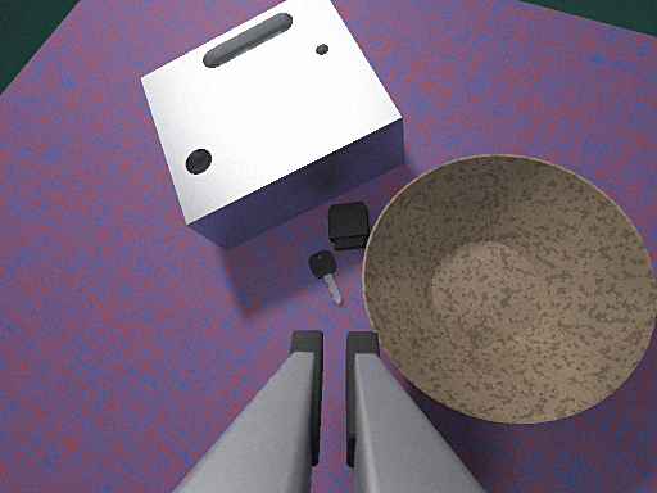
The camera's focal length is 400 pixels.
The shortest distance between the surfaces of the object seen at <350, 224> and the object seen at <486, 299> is 35 millimeters.
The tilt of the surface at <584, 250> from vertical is 44°.
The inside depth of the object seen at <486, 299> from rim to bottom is 50 millimeters.
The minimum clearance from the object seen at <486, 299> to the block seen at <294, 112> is 41 millimeters.
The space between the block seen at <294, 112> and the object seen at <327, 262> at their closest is 41 millimeters.
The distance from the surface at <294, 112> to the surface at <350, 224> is 100 millimeters.
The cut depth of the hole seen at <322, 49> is 6 millimeters.
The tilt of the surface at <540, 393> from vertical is 41°.
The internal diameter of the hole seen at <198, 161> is 23 millimeters.
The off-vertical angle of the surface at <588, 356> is 43°.
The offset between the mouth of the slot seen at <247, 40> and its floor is 12 millimeters.
